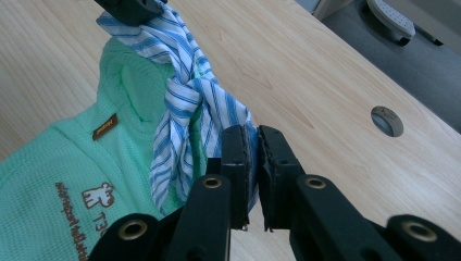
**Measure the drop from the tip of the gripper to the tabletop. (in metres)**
The drop is 0.126 m.

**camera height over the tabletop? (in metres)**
It's 0.223 m up.

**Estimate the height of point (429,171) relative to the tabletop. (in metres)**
Its height is 0.000 m.

